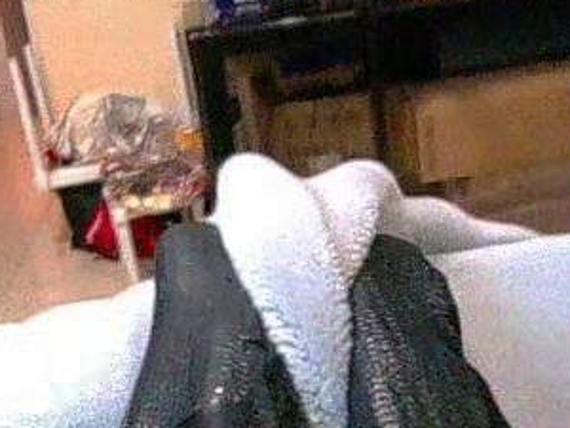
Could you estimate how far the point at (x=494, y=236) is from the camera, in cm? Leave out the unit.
11.8
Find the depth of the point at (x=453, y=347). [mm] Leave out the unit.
71
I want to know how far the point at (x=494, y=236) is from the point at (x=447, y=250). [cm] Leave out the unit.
1.3
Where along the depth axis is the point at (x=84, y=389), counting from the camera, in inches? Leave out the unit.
3.7
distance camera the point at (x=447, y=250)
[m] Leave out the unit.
0.109
